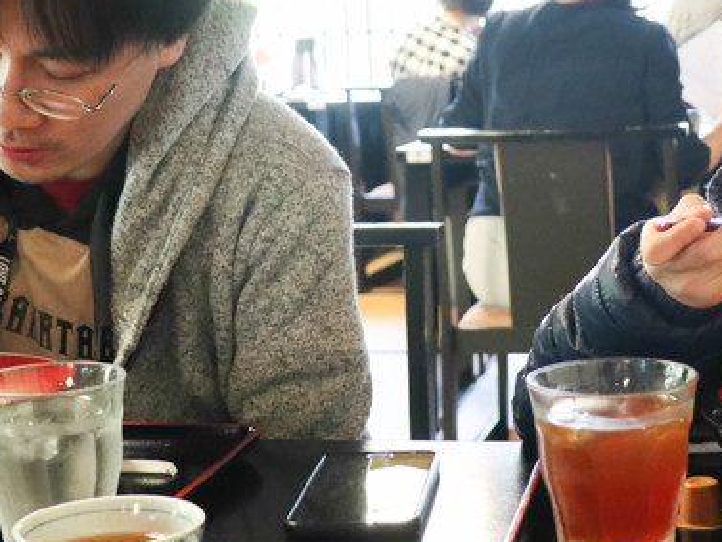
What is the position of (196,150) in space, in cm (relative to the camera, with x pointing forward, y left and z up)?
(141, 16, 12)

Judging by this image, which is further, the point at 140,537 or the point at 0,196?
the point at 0,196

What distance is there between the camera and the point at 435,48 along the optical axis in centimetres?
523

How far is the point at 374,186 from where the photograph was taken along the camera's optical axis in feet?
21.6

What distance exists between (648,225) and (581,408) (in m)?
0.29

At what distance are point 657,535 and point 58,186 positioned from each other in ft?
2.71

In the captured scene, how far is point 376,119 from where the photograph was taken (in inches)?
264

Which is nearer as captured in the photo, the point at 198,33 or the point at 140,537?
the point at 140,537

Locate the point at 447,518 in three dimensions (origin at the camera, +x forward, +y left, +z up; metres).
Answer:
(0.98, -0.06, -0.16)

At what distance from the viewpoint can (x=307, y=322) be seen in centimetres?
137

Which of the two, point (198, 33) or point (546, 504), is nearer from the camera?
point (546, 504)

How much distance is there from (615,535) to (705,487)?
12 centimetres

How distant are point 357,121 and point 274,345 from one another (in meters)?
5.39

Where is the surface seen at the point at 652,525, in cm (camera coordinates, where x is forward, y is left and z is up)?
(85, -17, -14)

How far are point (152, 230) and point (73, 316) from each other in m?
0.15

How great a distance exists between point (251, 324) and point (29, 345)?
0.24m

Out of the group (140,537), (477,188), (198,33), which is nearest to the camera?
(140,537)

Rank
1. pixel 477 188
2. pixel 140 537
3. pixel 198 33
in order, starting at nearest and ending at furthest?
pixel 140 537, pixel 198 33, pixel 477 188

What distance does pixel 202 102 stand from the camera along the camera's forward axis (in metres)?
1.41

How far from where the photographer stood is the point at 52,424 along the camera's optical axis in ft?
3.00

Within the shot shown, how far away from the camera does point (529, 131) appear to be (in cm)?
288

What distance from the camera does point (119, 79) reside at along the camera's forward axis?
1295 mm

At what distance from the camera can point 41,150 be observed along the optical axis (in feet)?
4.30
